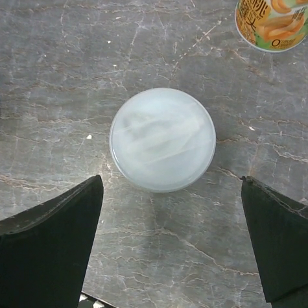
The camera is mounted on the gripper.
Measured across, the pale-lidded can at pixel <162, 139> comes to 0.067 m.
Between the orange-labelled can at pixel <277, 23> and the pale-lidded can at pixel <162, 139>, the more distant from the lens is the orange-labelled can.
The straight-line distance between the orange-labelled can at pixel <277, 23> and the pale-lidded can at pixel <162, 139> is 0.142 m.
